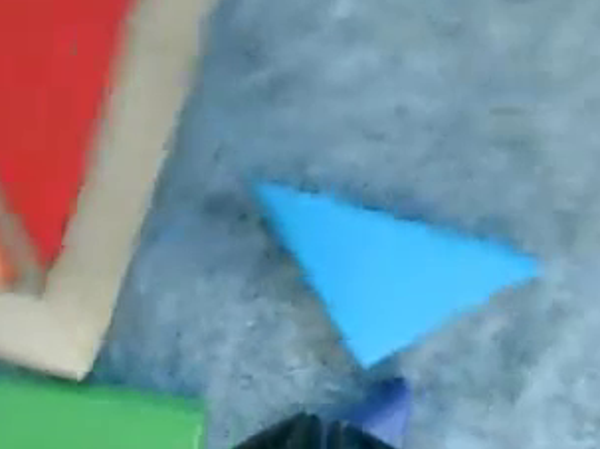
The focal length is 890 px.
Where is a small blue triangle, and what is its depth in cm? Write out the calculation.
Pixel: (391, 277)
Edges: (359, 361), (399, 221)
Size in the image = sqrt((399 - 359)^2 + (361 - 221)^2) = 146 px
Real size: about 2.4 cm
Depth = focal length * real size / size in the image = 890 * 2.4 / 146 = 14.6 cm
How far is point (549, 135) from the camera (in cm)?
14.9
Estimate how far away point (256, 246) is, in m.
0.147
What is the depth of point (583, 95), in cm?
14.8
